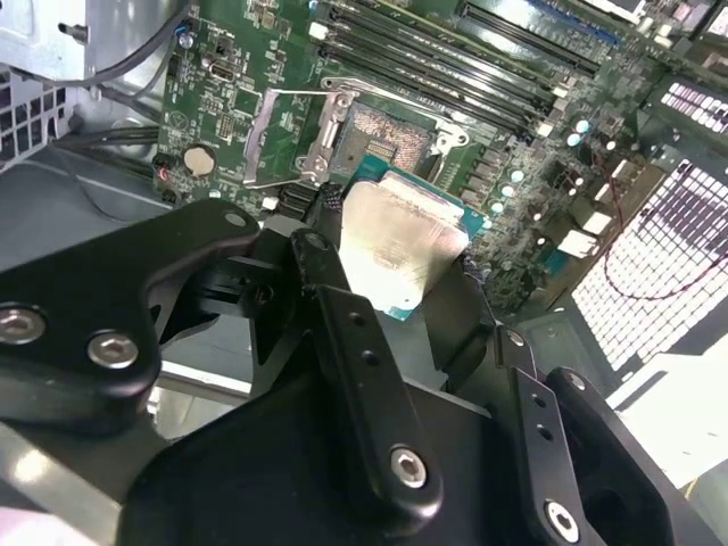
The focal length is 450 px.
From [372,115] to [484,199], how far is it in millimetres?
101

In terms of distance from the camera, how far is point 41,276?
6.5 cm

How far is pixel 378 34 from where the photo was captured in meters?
0.261

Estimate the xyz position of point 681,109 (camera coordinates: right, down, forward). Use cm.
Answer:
(18.1, -9.1, 25.3)

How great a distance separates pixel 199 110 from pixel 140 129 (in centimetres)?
5.2

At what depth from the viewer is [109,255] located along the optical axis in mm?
75

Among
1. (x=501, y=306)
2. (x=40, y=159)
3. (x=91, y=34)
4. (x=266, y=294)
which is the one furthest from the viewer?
(x=501, y=306)

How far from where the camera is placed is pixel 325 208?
13.2 centimetres

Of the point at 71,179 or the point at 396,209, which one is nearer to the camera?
the point at 396,209

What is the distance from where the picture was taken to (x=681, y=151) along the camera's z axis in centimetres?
26.5

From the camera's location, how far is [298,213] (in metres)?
0.331

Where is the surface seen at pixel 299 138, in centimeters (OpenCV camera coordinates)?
(-4.1, -8.9, 30.2)

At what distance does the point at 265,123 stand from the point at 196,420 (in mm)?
268

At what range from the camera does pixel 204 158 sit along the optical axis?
305 mm

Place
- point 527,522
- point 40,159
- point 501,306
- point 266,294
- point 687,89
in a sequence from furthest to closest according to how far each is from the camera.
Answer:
point 501,306, point 40,159, point 687,89, point 266,294, point 527,522

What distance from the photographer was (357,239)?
0.146m

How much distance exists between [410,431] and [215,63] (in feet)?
0.894

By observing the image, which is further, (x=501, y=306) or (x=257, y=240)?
(x=501, y=306)

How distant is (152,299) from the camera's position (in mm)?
79

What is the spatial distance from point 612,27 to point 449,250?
5.81 inches

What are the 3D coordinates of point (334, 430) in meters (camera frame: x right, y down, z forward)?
(-0.004, 0.025, 0.070)

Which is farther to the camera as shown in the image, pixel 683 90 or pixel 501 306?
pixel 501 306

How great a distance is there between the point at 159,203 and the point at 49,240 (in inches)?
3.20
